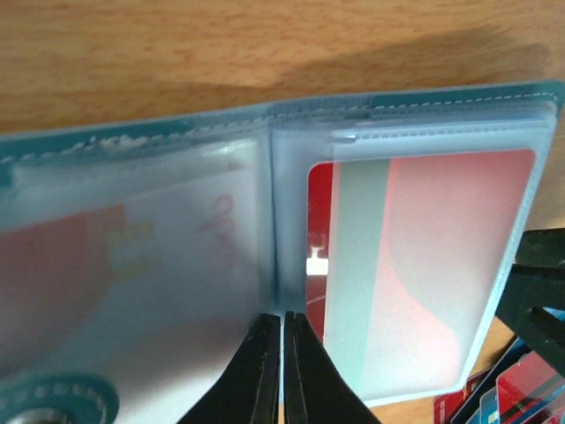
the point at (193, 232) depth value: 8.0 cm
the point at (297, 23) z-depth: 7.2 cm
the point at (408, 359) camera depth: 10.6 cm
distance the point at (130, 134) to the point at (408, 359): 10.0 cm
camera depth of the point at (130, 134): 7.0 cm
